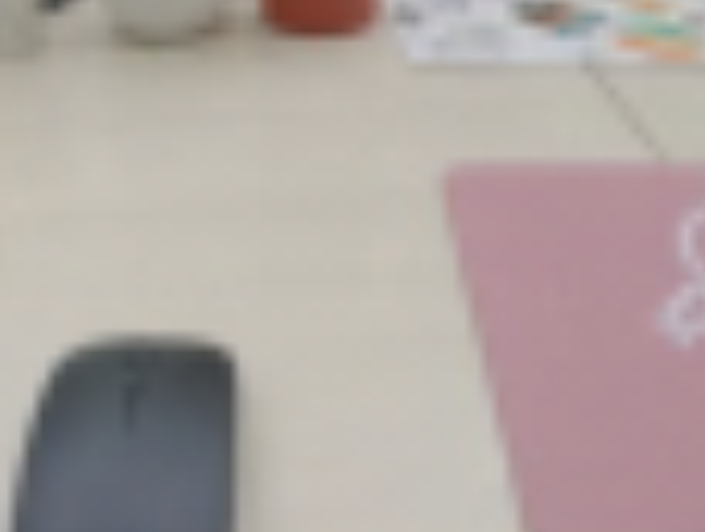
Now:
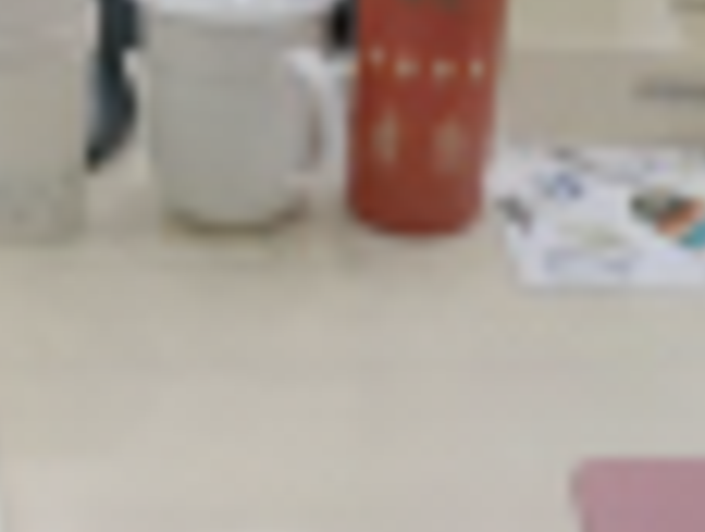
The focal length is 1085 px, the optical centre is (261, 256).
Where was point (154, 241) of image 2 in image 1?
[104, 51]
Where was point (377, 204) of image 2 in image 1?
[286, 9]
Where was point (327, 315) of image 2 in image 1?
[244, 89]
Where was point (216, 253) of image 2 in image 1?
[154, 56]
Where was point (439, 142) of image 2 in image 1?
out of view
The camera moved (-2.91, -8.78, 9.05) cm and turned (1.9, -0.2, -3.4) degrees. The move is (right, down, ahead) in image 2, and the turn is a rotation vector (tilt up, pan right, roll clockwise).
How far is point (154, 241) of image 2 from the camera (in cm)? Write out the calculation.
Match in image 1: (104, 51)
Lens distortion: small
With the camera's turn undone = (104, 51) rotated by (-1.9, 0.2, 3.4) degrees = (120, 79)
Parallax in y = 79 − 241 = -162 px
Pixels from centre = 79 − 256 = -177 px
Depth = (focal length × move down − pixels from centre × move ahead) / parallax = (1085 × (-8.78) − (-177) × 9.05) / (-162) = (-9526.3 − (-1601.85)) / (-162) = -7924.45 / (-162) = 48.9 cm
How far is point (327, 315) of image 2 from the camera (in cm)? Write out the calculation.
Match in image 1: (244, 89)
Lens distortion: small
With the camera's turn undone = (244, 89) rotated by (-1.9, 0.2, 3.4) degrees = (257, 125)
Parallax in y = 125 − 315 = -190 px
Pixels from centre = 125 − 256 = -131 px
Depth = (focal length × move down − pixels from centre × move ahead) / parallax = (1085 × (-8.78) − (-131) × 9.05) / (-190) = (-9526.3 − (-1185.55)) / (-190) = -8340.75 / (-190) = 43.9 cm
